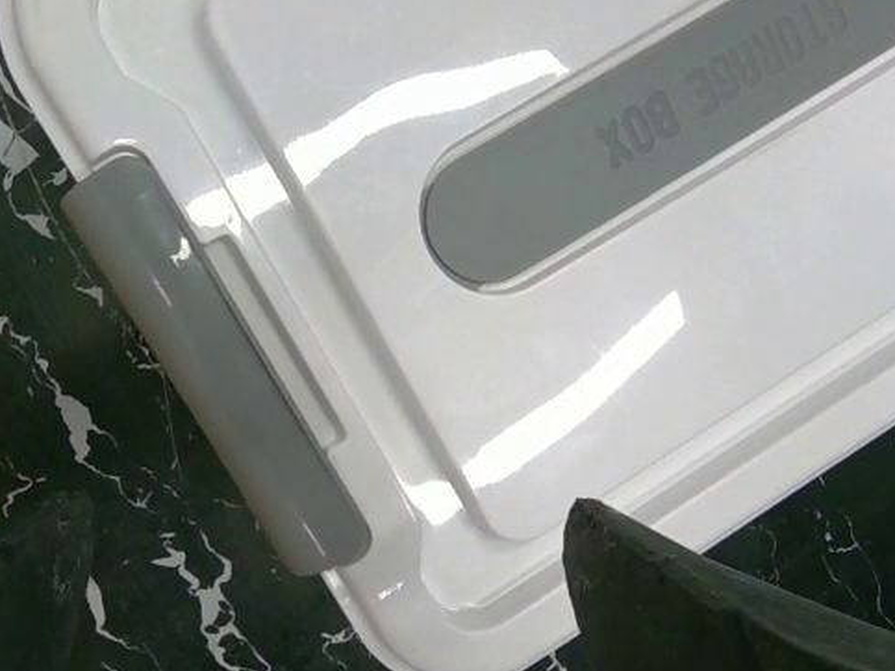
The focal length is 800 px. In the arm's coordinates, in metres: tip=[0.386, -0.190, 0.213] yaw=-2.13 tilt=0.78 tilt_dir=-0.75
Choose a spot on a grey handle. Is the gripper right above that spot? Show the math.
Grey handle: at (215, 362)
Going straight down, the gripper lands at: (295, 472)
Offset right in the image ≈ -0.018 m
Offset up in the image ≈ 0.025 m
Image right, in the arm's axes = (cos(yaw), sin(yaw)) = (cos(-2.13), sin(-2.13)) = (-0.531, -0.848)
Image up, in the arm's axes = (-sin(yaw), cos(yaw)) = (0.848, -0.531)
Move = offset right * image right + offset up * image up = -0.018 * (-0.531, -0.848) + 0.025 * (0.848, -0.531) = (0.031, 0.002) m
New position = tip + move = (0.386, -0.190) + (0.031, 0.002) = (0.417, -0.188) m
Distance to move = sqrt(0.031^2 + 0.002^2) = 0.031 m
Lined up (within 0.02 m)? 0.031 >= 0.02, so no
